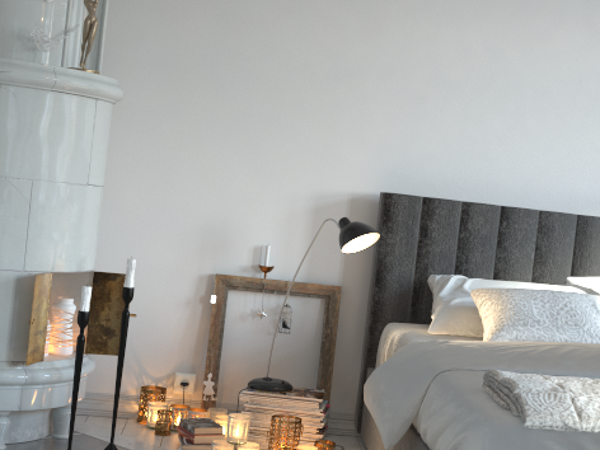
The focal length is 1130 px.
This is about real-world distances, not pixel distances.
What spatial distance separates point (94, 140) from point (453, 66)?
157cm

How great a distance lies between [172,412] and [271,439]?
576 millimetres

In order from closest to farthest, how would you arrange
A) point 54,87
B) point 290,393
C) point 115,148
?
point 54,87, point 290,393, point 115,148

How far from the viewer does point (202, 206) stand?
4.77 meters

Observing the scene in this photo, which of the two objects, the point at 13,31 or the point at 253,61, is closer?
the point at 13,31

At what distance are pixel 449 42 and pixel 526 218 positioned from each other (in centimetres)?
83

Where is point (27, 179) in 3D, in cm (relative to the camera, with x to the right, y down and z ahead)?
(-93, -15, 399)

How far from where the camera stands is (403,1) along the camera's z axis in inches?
188

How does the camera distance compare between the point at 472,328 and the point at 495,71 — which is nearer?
the point at 472,328

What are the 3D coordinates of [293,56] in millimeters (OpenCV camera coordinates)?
(-26, -707, 4768)

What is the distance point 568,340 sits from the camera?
3.97 meters

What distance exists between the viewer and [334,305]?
15.7ft

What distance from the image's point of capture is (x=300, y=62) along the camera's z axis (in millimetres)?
4768

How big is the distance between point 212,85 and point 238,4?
1.16 feet

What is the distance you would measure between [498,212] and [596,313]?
0.74m

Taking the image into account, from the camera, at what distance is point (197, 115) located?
4.76 m

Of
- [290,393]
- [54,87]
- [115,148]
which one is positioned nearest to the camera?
[54,87]

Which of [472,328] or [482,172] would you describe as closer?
[472,328]

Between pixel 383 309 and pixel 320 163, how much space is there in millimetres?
674

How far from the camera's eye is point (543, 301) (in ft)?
13.4

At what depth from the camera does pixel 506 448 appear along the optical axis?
266 centimetres

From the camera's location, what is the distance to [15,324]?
13.2ft

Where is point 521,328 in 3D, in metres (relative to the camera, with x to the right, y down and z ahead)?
(0.79, 0.37, 3.97)
